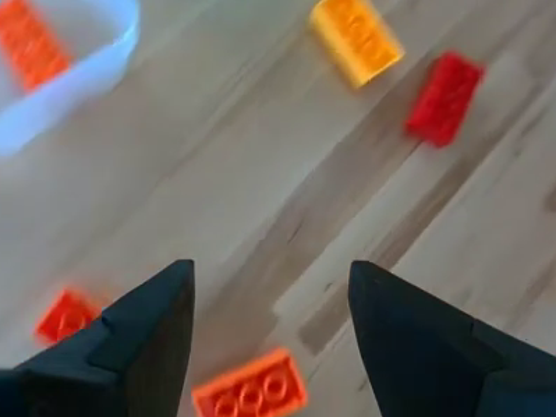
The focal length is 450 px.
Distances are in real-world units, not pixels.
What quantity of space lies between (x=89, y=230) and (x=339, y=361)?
18.5 centimetres

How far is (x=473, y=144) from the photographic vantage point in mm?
355

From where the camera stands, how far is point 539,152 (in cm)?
36.9

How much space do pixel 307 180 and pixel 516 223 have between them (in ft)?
0.545

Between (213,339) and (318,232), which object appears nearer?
(213,339)

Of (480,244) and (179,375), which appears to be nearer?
(179,375)

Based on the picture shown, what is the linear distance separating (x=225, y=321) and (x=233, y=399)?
1.89 inches

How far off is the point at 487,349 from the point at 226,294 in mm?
237

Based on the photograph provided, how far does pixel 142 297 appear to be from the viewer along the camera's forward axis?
8.0 centimetres

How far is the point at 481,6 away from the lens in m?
0.374

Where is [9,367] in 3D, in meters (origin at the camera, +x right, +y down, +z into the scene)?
(-0.161, 0.095, 0.256)

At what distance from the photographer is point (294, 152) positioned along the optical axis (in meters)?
0.318

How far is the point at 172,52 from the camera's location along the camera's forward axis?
1.004 ft

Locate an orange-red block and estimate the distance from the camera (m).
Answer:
(250, 399), 0.272 m

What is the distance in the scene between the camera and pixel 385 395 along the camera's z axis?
9.0cm

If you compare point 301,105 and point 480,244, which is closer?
point 301,105

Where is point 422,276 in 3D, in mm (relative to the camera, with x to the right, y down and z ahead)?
(102, 48, 331)

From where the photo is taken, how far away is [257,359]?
29.4cm
